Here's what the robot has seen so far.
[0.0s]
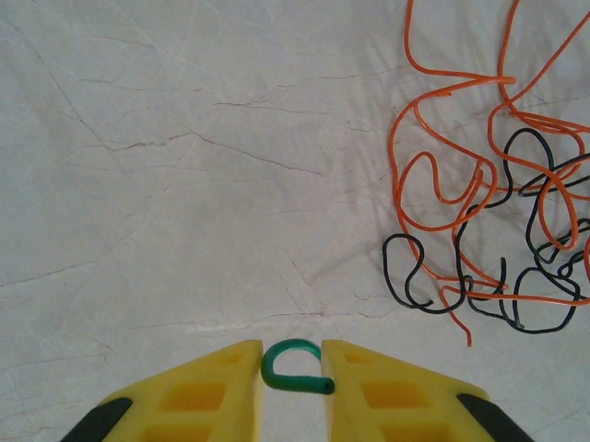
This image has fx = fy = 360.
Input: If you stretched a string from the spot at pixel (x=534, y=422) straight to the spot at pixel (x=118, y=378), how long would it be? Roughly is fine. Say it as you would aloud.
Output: twenty-three centimetres
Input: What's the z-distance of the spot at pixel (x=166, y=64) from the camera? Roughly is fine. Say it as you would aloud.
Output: fifteen centimetres
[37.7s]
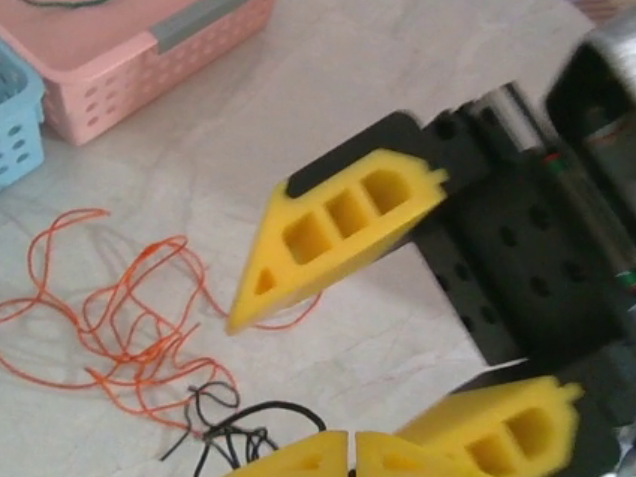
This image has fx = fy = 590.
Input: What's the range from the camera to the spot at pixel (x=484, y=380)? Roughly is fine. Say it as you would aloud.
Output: seventeen centimetres
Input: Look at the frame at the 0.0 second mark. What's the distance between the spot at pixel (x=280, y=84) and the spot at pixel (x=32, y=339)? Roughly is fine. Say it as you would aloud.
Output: sixteen centimetres
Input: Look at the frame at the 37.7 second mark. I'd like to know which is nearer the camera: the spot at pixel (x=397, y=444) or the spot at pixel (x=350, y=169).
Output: the spot at pixel (x=397, y=444)
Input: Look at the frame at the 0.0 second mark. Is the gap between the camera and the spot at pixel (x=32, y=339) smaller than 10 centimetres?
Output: no
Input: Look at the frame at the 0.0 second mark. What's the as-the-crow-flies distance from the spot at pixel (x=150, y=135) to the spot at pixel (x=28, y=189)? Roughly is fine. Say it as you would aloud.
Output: five centimetres
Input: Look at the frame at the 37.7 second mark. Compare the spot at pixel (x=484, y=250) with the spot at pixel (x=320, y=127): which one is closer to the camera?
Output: the spot at pixel (x=484, y=250)
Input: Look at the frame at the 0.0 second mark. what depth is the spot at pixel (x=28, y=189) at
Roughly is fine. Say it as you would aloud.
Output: fifteen centimetres
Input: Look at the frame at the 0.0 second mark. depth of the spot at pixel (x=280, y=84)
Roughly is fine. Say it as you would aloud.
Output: fifteen centimetres
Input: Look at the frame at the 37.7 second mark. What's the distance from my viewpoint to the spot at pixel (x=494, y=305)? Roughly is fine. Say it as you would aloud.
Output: eighteen centimetres
